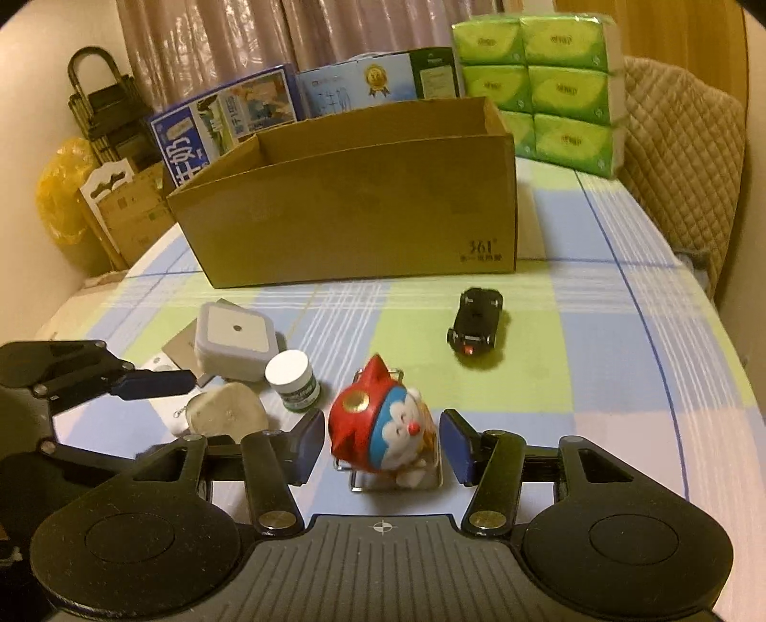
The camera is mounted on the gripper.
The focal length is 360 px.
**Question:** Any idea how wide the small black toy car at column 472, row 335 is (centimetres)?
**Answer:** roughly 3.1 centimetres

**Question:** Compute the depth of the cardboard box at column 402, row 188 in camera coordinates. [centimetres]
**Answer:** roughly 26.7 centimetres

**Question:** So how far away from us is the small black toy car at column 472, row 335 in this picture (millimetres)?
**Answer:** roughly 238 millimetres

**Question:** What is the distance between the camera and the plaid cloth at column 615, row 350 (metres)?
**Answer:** roughly 0.221 metres

